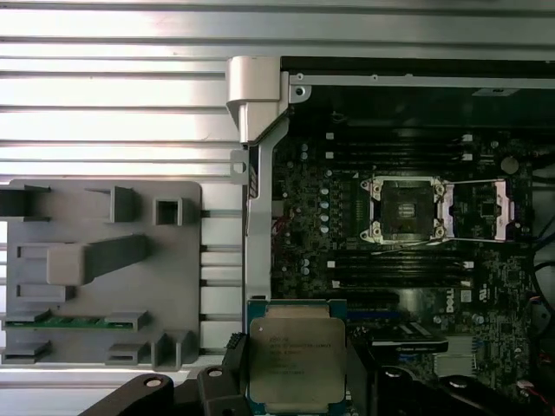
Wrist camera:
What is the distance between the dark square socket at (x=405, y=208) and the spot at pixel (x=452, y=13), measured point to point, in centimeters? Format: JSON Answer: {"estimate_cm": 24.1}
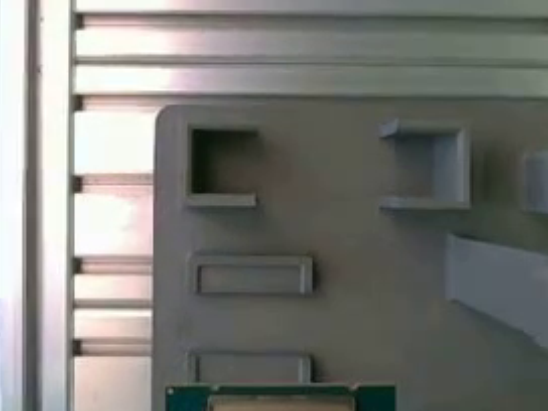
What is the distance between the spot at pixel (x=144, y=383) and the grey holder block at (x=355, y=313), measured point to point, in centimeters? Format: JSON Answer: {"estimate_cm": 10.8}
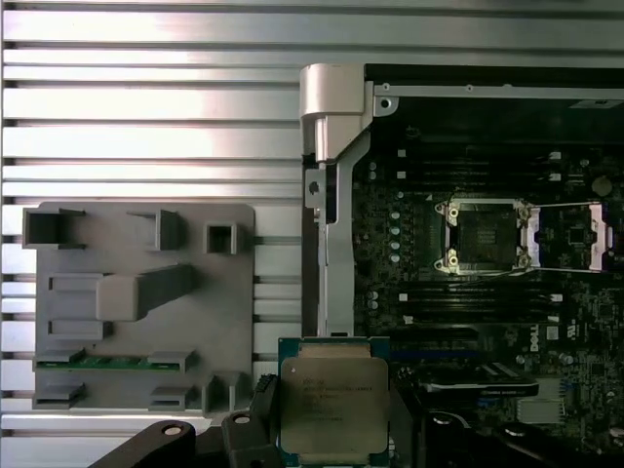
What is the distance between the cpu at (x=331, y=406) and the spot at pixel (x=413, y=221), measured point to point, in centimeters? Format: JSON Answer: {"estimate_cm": 25.3}
